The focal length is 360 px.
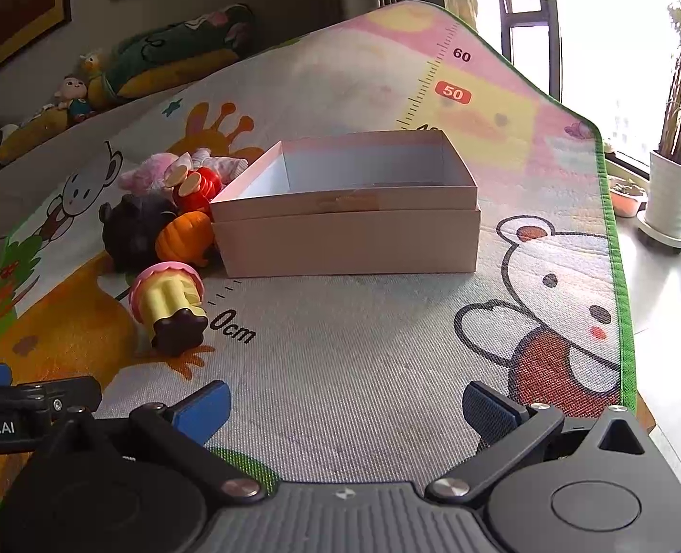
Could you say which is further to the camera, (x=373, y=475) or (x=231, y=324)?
(x=231, y=324)

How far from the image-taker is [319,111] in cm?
49.9

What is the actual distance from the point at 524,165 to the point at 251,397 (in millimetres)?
434

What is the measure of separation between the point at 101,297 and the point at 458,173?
1.190ft

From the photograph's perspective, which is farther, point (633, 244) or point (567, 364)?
point (633, 244)

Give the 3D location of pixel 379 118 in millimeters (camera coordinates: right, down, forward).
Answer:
(57, -237, 490)

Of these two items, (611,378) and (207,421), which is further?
(611,378)

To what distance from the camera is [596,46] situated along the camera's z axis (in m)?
1.604

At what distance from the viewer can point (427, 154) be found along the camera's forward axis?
394 mm

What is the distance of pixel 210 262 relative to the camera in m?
0.322

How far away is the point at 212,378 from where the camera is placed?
198mm

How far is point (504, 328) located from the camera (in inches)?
7.96

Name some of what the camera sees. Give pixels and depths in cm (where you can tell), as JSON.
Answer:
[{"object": "pink plush", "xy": [150, 171], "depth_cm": 40.9}, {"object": "white plant pot", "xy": [673, 199]}, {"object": "black plush", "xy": [133, 230], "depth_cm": 29.6}, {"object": "red toy", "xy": [198, 187], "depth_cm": 30.0}, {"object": "yellow cupcake toy", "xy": [169, 302], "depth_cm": 20.6}, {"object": "orange pumpkin", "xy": [184, 237], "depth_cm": 29.0}]

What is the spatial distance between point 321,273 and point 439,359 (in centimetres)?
12.3

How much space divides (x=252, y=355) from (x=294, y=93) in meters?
0.446

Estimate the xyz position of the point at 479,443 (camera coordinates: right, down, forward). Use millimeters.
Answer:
(63, 75, 139)

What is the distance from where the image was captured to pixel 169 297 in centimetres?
20.7

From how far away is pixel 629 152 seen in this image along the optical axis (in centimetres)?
169.7
